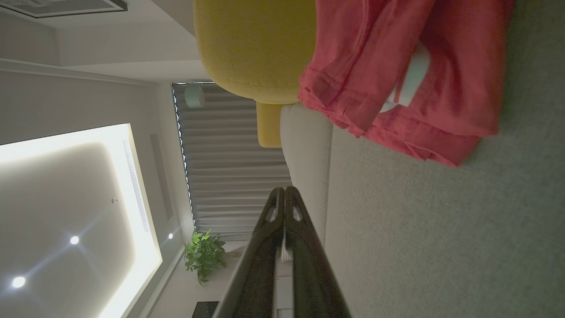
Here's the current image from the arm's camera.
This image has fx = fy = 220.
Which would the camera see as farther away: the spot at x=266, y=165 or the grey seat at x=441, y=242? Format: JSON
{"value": "spot at x=266, y=165"}

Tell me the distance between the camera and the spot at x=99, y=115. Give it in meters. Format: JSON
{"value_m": 2.39}

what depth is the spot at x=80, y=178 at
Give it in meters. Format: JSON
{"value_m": 2.13}

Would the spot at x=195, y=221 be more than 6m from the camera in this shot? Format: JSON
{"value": false}

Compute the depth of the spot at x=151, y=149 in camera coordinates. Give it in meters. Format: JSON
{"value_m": 3.45}

